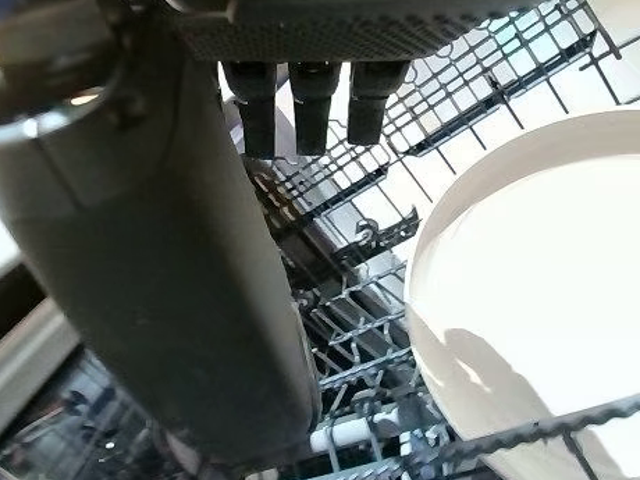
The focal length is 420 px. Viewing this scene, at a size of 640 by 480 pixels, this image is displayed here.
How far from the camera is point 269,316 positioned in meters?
0.08

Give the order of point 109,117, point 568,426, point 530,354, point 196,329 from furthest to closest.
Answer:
point 530,354 > point 568,426 > point 196,329 > point 109,117

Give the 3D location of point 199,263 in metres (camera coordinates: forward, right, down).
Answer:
(0.062, -0.018, 0.004)

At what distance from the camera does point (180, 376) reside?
0.07 m

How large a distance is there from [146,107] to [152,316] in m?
0.03

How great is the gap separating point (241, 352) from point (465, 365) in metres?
0.18

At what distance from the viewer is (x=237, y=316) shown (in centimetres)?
7.1

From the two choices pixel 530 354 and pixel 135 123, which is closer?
pixel 135 123

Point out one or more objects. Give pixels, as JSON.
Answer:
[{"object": "dishwasher rack", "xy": [354, 301]}]

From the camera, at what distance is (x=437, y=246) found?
0.25 meters

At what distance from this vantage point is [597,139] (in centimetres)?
22.7

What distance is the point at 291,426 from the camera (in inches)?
3.79

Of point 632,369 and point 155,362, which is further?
point 632,369

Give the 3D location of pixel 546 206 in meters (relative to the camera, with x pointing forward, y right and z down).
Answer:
(0.239, 0.122, -0.018)

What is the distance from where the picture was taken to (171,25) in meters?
0.05

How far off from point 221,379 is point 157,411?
0.01 metres

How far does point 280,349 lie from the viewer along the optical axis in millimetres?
83

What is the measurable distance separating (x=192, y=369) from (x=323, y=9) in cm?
5.9
